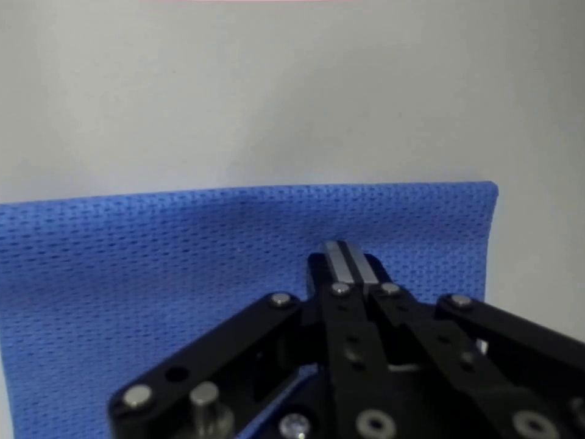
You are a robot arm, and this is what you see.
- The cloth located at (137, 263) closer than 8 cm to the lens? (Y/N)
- N
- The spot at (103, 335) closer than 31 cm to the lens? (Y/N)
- Y
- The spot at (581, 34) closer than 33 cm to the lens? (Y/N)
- Y
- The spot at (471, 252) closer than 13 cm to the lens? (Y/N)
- N
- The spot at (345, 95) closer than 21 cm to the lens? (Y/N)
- Y
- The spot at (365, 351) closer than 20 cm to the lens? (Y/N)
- Y
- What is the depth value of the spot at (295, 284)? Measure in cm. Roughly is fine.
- 18 cm
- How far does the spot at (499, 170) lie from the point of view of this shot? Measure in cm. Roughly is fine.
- 20 cm
